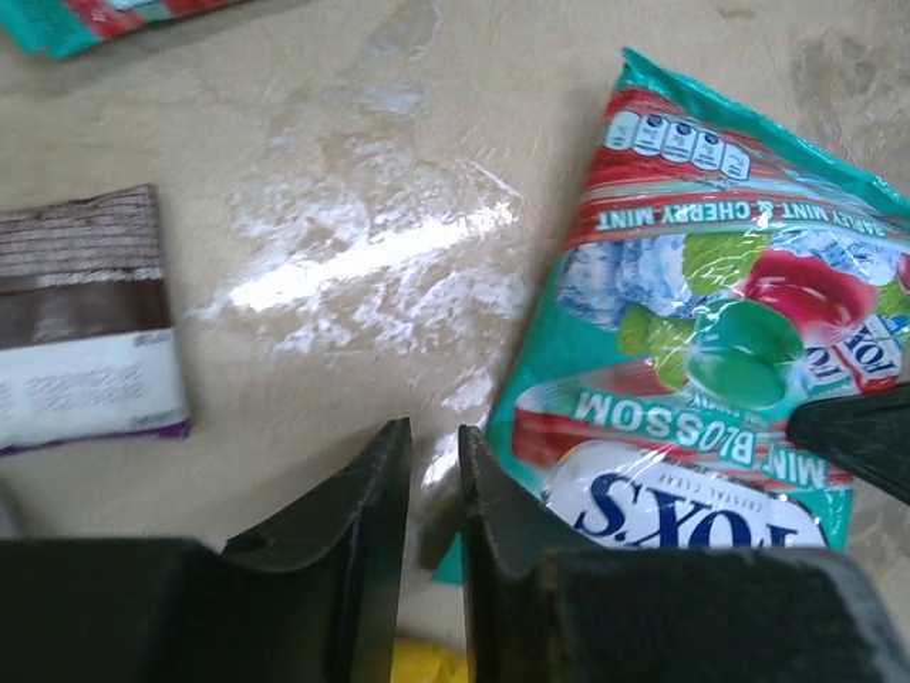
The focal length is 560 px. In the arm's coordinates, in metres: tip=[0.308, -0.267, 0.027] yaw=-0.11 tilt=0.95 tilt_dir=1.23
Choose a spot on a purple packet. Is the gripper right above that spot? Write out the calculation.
Purple packet: at (90, 366)
Going straight down, the gripper lands at: (418, 432)
Gap right in the picture ≈ -0.079 m
Gap up in the picture ≈ 0.018 m
Picture right, in the arm's axes = (cos(yaw), sin(yaw)) = (cos(-0.11), sin(-0.11)) = (0.994, -0.110)
Picture up, in the arm's axes = (-sin(yaw), cos(yaw)) = (0.110, 0.994)
Move = gap right * picture right + gap up * picture up = -0.079 * (0.994, -0.110) + 0.018 * (0.110, 0.994) = (-0.077, 0.027) m
Goal = tip + move = (0.308, -0.267) + (-0.077, 0.027) = (0.231, -0.240) m
Length of the move = sqrt((-0.077)^2 + 0.027^2) = 0.082 m
Lined up (within 0.02 m)? 0.082 >= 0.02, so no
